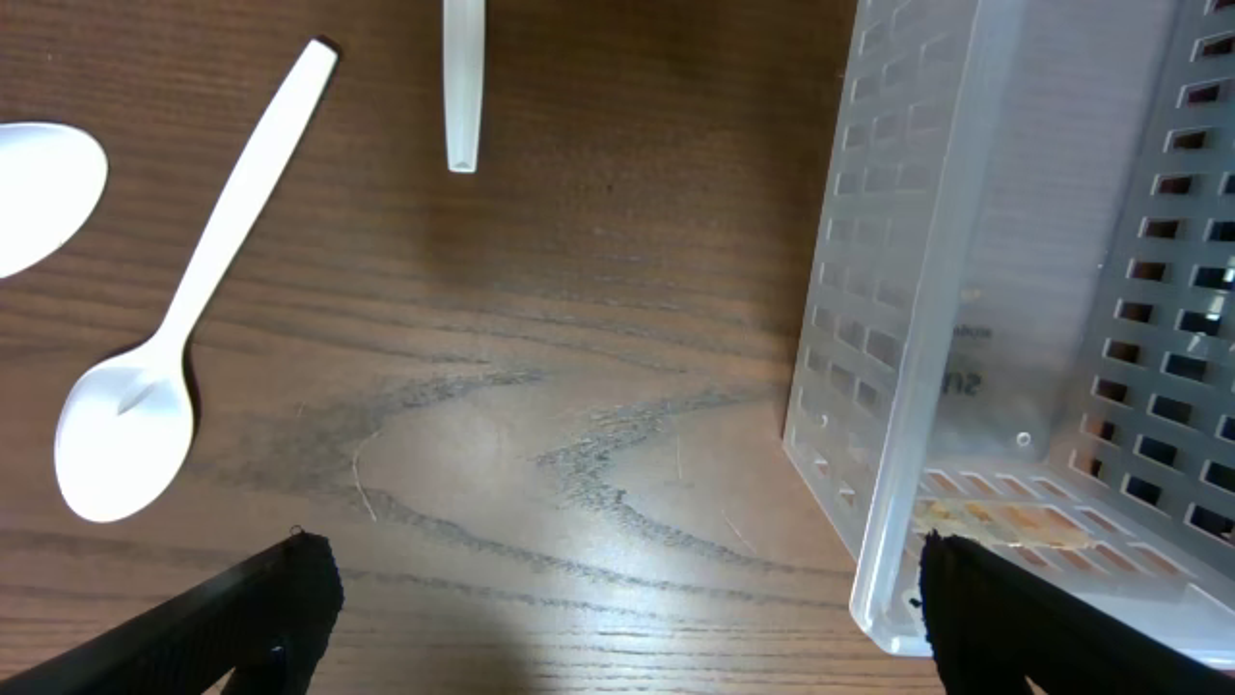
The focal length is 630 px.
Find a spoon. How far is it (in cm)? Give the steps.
Location: (53, 161)
Endpoints: (54, 124), (54, 250)
Size in the image = 250 − 124 = 126 px
Physical size ≈ 3.5 cm
Depth = focal length × physical size ÷ size in the image = 630 × 3.5 ÷ 126 = 17.5 cm
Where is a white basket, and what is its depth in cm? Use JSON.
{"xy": [1023, 280], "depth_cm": 21.3}
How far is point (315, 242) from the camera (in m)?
0.189
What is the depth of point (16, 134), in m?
0.174
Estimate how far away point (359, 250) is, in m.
0.191
